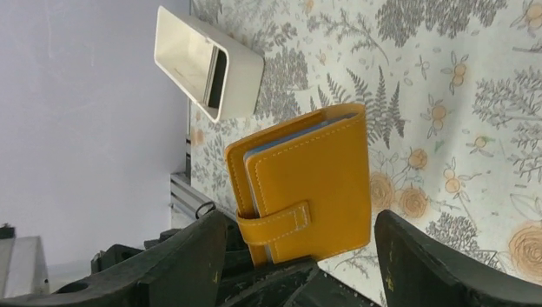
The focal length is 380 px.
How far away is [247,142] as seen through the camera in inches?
7.93

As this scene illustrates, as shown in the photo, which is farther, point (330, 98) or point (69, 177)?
point (69, 177)

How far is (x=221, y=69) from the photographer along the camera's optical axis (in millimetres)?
505

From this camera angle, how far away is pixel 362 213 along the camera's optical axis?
0.23 metres

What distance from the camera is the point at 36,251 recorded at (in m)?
0.17

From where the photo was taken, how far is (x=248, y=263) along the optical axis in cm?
23.2

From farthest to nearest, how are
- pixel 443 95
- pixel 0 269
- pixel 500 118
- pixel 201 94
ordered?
pixel 201 94 > pixel 443 95 > pixel 500 118 > pixel 0 269

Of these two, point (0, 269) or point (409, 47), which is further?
point (409, 47)

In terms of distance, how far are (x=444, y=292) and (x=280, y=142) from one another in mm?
133

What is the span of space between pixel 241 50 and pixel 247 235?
1.126ft

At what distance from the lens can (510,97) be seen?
9.96 inches

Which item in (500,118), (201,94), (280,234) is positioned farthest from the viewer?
(201,94)

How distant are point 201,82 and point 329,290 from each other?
38.5cm

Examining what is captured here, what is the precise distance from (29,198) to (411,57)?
0.70 metres

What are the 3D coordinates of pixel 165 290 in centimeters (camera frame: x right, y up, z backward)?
(-2.3, -3.0, -8.4)

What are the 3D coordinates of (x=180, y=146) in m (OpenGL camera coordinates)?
(-0.198, 0.014, -0.849)

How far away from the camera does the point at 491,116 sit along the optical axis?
0.870 ft

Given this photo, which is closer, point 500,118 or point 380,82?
point 500,118

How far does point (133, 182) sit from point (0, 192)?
0.725 feet

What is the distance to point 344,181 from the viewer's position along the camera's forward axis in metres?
0.21

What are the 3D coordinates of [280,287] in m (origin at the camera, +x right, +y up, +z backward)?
(0.006, -0.084, -0.231)

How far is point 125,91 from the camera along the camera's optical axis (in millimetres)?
768

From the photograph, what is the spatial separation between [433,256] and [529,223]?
0.694 ft
